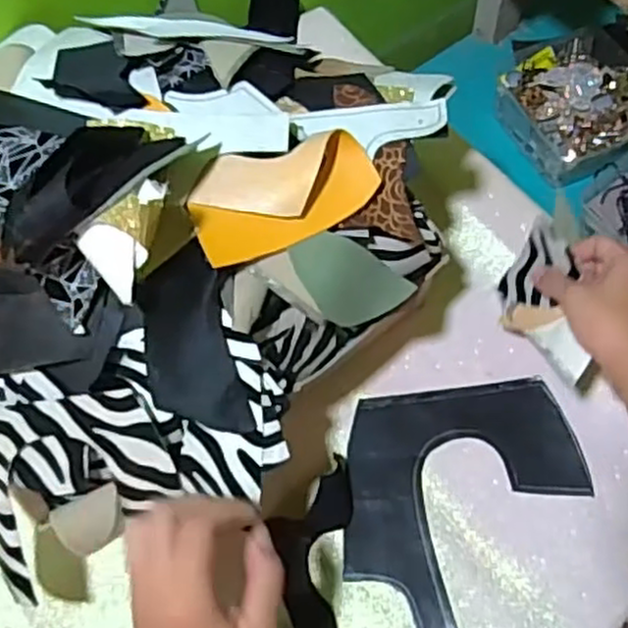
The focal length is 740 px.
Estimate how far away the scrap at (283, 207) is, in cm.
46.0
